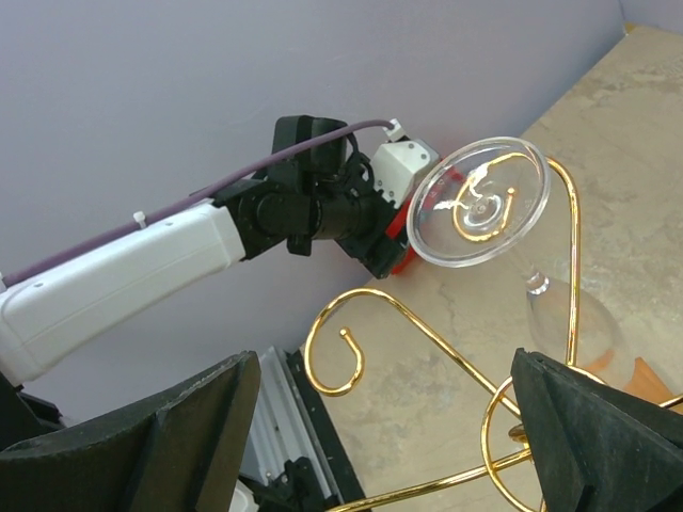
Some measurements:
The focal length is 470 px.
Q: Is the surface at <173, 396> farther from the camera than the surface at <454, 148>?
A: No
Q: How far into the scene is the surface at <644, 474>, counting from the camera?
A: Approx. 6.6 cm
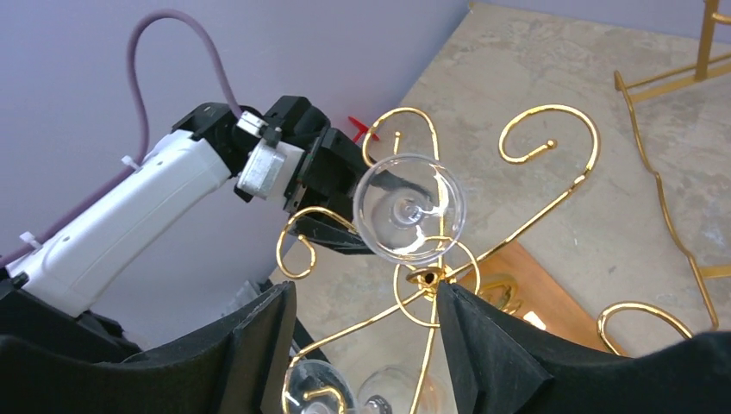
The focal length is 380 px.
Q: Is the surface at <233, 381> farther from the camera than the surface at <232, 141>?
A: No
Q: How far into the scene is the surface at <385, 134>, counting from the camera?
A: Approx. 74.2 cm
